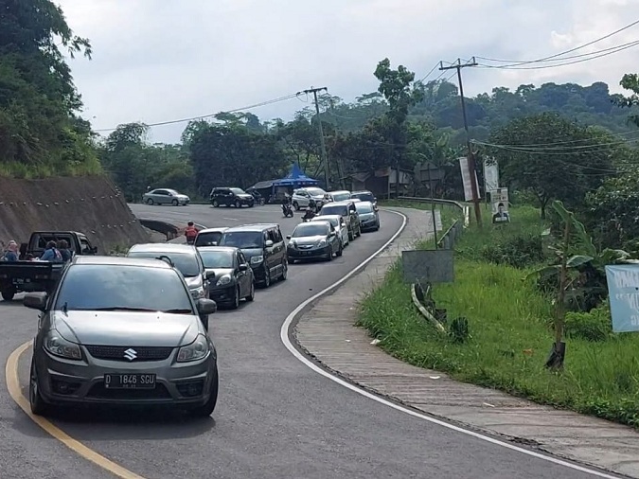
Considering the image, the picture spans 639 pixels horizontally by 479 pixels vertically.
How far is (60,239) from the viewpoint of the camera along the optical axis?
27.3m

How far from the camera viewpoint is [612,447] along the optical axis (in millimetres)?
10433

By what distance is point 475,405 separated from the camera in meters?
12.7

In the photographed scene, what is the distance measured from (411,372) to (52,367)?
22.7ft

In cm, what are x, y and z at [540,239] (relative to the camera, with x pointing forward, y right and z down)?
(4183, 898, 2)

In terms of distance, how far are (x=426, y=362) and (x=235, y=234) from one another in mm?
16406

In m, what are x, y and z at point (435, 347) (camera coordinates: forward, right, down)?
(17.02, 1.94, 1.80)

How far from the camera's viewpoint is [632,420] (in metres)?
11.7

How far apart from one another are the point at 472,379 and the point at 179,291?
16.3 ft

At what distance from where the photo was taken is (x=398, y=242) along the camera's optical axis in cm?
4679

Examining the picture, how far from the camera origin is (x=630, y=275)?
16270 mm

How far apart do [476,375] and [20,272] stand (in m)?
13.2

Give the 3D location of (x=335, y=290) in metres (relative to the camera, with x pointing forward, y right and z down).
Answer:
(29.54, 0.46, 1.47)

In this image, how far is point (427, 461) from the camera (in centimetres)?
913

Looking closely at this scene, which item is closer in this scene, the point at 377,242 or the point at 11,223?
the point at 11,223

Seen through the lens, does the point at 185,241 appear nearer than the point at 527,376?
No

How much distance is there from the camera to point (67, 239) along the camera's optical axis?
27550 millimetres

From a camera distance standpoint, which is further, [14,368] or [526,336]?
[526,336]

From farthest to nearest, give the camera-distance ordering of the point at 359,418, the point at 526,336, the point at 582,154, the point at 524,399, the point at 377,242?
the point at 582,154
the point at 377,242
the point at 526,336
the point at 524,399
the point at 359,418

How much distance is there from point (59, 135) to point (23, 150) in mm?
4799

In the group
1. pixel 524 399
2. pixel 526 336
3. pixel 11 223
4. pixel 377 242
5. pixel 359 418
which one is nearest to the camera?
pixel 359 418

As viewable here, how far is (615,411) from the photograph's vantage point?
12028 millimetres

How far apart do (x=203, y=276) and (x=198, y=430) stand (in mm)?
11455
